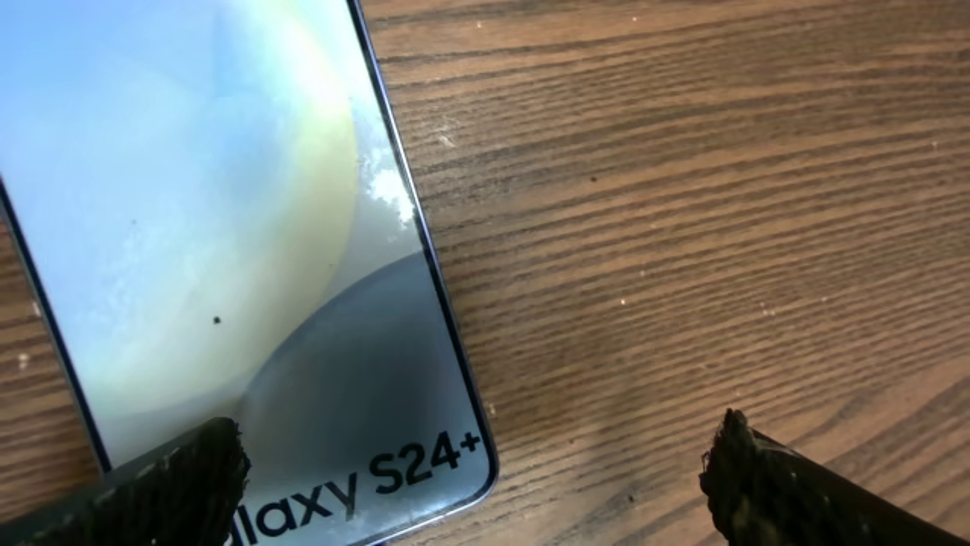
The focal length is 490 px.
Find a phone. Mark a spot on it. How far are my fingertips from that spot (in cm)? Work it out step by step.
Where the fingertips would meet: at (481, 448), depth ≈ 9.5 cm
Phone: at (209, 202), depth ≈ 9.9 cm
Forward = object depth − fingertip depth = 9.9 − 9.5 = 0.4 cm
Right of the fingertips ≈ -5.5 cm
Down from the fingertips ≈ -4.8 cm
Straight-line distance = √(forward² + right² + down²) = √(0.4² + (-5.5)² + (-4.8)²) = 7.3 cm
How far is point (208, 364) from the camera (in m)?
0.100
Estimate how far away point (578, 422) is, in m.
0.124
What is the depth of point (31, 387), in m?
0.099
